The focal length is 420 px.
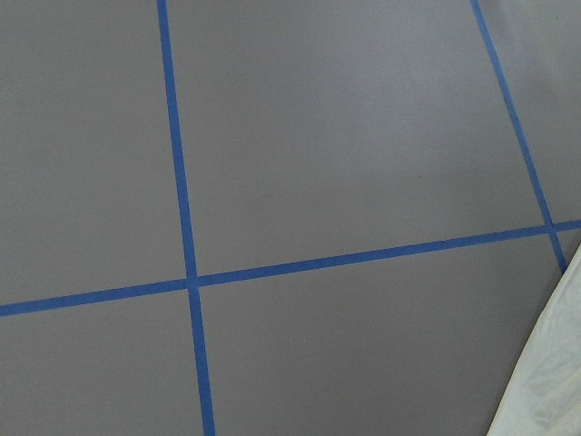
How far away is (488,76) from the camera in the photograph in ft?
1.733

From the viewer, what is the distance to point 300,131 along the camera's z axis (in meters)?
0.467

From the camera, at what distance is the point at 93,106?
43.8cm

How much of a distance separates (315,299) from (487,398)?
0.197 meters

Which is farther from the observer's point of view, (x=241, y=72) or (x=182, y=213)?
(x=241, y=72)

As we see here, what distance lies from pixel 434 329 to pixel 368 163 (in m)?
0.189

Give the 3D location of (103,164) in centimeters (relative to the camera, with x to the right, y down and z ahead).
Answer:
(-18.7, -5.6, 42.3)

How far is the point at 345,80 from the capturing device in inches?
19.44

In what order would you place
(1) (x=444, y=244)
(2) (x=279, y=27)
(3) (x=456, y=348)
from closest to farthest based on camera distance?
(3) (x=456, y=348) → (1) (x=444, y=244) → (2) (x=279, y=27)

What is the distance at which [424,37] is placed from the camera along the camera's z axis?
52.9 cm

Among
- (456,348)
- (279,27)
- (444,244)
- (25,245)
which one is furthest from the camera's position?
(279,27)

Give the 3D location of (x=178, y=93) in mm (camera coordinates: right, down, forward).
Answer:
(-122, -138, 457)

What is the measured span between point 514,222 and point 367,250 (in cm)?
17.9

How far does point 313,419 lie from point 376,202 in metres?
0.226

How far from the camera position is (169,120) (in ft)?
1.467

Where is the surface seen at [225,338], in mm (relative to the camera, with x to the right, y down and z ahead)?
(-61, 111, 397)

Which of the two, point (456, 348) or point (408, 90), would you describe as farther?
point (408, 90)

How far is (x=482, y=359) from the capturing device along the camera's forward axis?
428 millimetres

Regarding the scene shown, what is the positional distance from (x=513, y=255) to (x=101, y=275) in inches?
16.89

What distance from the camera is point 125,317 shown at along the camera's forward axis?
0.388 metres

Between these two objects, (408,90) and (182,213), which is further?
(408,90)

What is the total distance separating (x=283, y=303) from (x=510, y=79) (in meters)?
0.403

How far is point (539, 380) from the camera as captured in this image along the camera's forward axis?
0.427 meters
